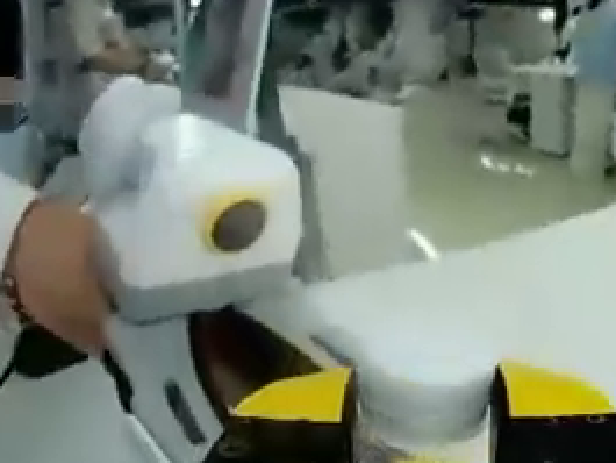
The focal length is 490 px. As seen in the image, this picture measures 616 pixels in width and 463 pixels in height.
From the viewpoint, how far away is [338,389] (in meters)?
0.10

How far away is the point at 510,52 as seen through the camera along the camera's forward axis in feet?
14.51

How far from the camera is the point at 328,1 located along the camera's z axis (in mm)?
4642

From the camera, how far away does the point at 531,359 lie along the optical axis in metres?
0.39

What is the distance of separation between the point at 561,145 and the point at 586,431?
4228mm

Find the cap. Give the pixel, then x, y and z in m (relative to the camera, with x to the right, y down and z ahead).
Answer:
(421, 392), at (0.023, 0.035, 0.101)

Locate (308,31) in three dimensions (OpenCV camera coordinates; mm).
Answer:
(-47, -2033, 4775)

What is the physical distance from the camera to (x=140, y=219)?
160 mm

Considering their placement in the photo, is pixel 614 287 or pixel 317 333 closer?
pixel 317 333

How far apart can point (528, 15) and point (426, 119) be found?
1540mm

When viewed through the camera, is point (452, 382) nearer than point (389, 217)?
Yes

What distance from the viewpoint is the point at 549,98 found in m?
3.71

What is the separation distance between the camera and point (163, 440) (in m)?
0.15

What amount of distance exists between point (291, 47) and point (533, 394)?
5.12 meters

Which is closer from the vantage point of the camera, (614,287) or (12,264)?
(12,264)

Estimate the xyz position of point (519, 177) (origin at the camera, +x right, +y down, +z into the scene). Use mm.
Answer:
(1607, -386, 3498)

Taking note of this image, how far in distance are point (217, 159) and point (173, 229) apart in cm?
2.7

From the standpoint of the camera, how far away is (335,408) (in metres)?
0.09
